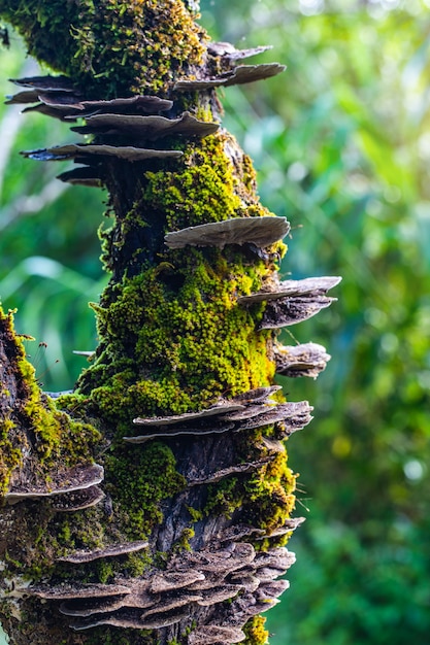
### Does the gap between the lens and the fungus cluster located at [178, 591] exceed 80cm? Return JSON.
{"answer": false}

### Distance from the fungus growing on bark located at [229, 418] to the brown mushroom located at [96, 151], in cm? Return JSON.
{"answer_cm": 14.9}

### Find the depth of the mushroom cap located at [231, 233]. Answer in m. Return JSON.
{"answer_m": 0.496}

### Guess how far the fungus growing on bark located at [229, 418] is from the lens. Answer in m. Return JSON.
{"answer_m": 0.479}

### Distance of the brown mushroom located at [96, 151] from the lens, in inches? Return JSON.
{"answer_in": 19.5}

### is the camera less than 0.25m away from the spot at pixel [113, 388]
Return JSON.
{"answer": false}

